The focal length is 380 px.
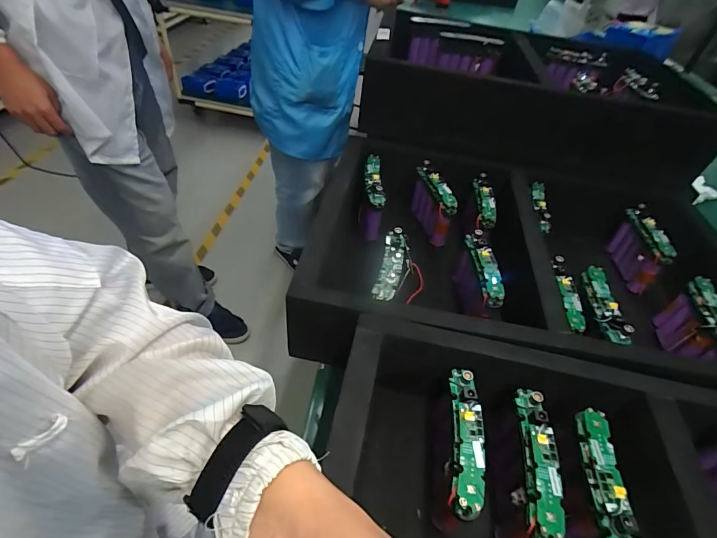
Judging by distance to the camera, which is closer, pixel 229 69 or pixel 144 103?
pixel 144 103

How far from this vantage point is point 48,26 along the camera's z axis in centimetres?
70.2

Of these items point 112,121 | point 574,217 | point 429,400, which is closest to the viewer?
point 429,400

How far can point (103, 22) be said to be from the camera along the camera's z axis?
2.475 ft

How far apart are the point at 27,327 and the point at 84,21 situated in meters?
0.794

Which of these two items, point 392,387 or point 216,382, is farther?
point 392,387

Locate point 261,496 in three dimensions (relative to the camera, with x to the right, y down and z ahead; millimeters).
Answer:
(-53, 123, 205)

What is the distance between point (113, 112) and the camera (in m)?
0.817

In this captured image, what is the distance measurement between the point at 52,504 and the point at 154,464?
0.093m

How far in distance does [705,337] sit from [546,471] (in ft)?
0.996

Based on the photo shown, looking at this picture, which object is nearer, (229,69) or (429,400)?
(429,400)

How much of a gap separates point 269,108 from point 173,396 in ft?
3.338

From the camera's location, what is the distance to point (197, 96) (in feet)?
7.639

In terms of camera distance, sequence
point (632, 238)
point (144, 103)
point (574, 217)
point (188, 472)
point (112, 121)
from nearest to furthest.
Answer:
1. point (188, 472)
2. point (632, 238)
3. point (574, 217)
4. point (112, 121)
5. point (144, 103)

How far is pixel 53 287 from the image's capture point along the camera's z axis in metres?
0.250

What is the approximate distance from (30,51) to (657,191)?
1115mm

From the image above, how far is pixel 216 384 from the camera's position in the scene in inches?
10.32

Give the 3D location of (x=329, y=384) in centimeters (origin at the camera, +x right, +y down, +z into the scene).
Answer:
(-3.3, 13.4, 43.9)

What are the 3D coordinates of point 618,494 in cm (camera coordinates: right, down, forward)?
(19.4, 16.9, 28.4)

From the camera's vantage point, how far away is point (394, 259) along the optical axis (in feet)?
1.482

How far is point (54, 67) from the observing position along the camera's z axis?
0.721 m

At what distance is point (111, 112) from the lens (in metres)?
0.813

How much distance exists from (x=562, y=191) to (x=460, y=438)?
487mm
